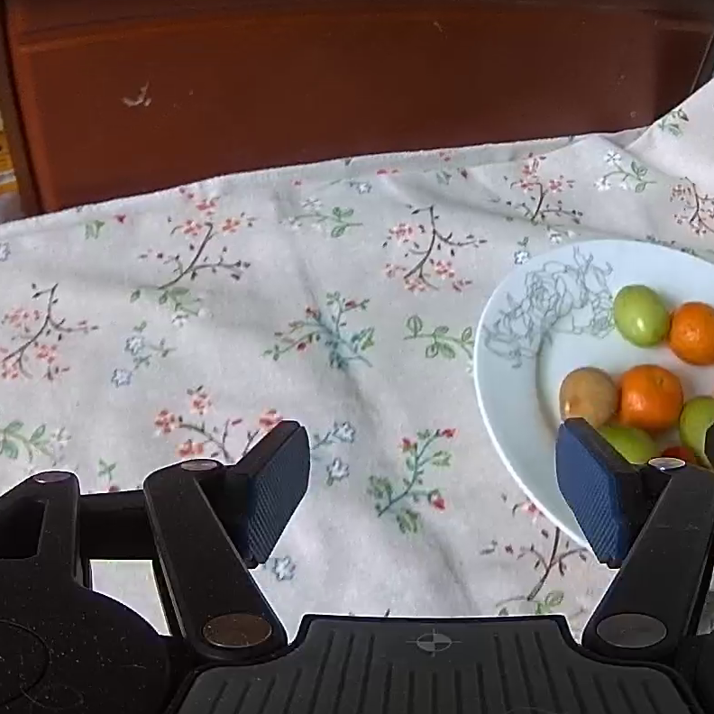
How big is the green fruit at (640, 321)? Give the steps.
Real size ≈ 3.0 cm
Edges: (640, 285), (640, 345)
Size in the image = 345 - 285 = 60 px
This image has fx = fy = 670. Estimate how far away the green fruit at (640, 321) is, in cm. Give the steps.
Depth = focal length × real size / size in the image = 670 × 3.0 / 60 = 33.5 cm
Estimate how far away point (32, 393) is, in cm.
25.1
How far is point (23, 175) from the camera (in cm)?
30.8
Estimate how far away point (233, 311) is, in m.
0.302
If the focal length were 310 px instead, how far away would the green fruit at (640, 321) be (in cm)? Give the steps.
Depth = focal length × real size / size in the image = 310 × 3.0 / 60 = 15.5 cm
